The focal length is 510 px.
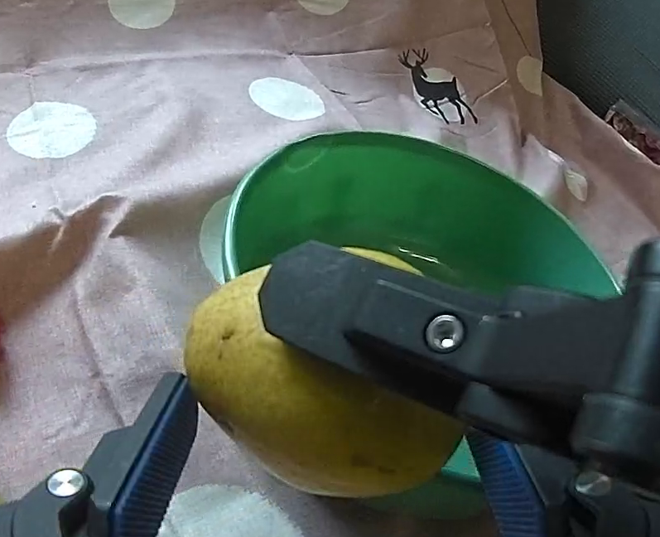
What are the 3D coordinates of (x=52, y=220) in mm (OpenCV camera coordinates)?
(-136, -23, 221)

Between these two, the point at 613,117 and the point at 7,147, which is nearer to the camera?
the point at 7,147

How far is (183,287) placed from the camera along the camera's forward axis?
0.24 m

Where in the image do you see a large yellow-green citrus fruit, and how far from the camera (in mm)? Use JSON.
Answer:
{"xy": [303, 425], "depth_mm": 87}

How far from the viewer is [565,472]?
75 millimetres

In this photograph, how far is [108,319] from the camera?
206 mm

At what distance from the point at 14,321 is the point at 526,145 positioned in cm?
52.6

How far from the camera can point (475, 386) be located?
59 mm

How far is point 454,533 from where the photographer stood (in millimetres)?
198

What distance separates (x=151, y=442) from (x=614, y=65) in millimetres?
709

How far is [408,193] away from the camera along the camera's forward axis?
0.969ft

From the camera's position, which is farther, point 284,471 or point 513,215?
point 513,215

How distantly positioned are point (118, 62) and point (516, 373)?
1.393 feet

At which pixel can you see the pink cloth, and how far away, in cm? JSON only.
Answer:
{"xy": [46, 44], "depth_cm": 35.2}

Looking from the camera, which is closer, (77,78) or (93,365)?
(93,365)

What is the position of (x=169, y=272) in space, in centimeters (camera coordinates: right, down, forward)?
(-7.7, 0.2, 23.5)

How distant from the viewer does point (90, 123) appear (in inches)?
12.65

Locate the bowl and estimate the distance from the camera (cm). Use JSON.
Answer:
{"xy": [336, 201], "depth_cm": 28.5}

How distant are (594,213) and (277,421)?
1.650 ft

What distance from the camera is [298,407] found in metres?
0.09
